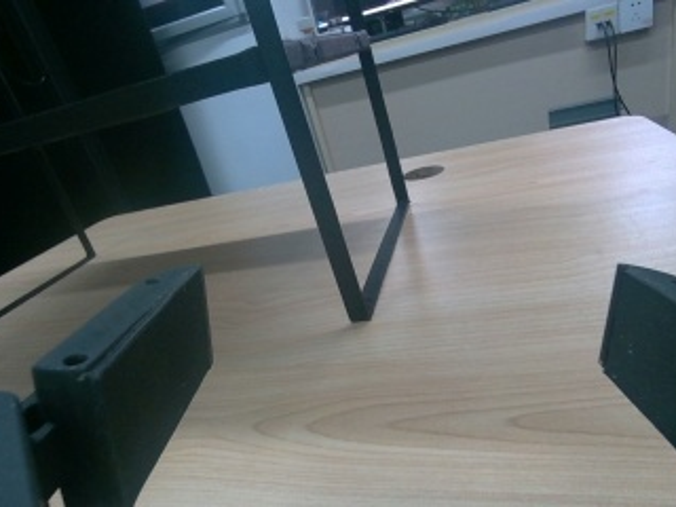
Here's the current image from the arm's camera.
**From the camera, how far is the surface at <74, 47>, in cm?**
The surface at <74, 47> sits about 154.3 centimetres away.

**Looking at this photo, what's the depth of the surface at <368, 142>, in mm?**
Estimated at 1655 millimetres.

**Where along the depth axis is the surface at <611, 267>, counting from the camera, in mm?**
About 211 millimetres.

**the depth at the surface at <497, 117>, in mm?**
Depth: 1494 millimetres.

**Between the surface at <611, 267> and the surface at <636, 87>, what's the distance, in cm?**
roughly 146.3 centimetres

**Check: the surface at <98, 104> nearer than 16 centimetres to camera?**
Nope.

